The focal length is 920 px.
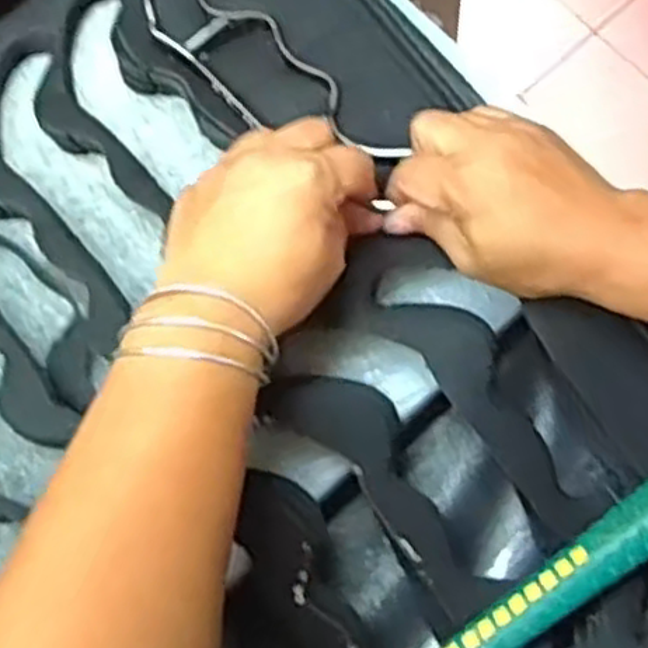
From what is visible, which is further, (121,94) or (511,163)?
(121,94)

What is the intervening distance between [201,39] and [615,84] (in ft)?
4.324

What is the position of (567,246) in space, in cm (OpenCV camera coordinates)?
(11.1, -3.6, 40.8)

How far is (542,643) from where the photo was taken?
43.8 cm

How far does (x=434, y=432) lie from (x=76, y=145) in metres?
0.252

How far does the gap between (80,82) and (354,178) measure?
0.200 m

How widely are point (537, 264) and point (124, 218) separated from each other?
234 mm

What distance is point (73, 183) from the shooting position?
1.723 ft

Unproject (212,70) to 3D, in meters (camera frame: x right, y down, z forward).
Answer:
(-0.061, -0.141, 0.509)

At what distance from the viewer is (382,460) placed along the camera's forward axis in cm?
45.4

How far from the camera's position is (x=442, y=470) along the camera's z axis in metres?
0.508

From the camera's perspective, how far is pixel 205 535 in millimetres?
347

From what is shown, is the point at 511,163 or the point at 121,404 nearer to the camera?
the point at 121,404

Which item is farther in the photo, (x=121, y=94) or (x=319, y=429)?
(x=121, y=94)

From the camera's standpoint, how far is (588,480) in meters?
0.471

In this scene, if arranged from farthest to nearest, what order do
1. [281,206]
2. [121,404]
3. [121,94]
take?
[121,94] → [281,206] → [121,404]

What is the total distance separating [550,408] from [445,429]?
0.194 feet

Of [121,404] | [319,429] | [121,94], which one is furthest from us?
[121,94]

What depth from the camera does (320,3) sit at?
50.7cm

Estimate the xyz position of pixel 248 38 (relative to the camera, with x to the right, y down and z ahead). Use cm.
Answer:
(-4.2, -16.0, 51.1)

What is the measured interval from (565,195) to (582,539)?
15.9 centimetres

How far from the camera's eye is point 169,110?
1.756 feet

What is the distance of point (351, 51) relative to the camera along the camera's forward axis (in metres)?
0.499
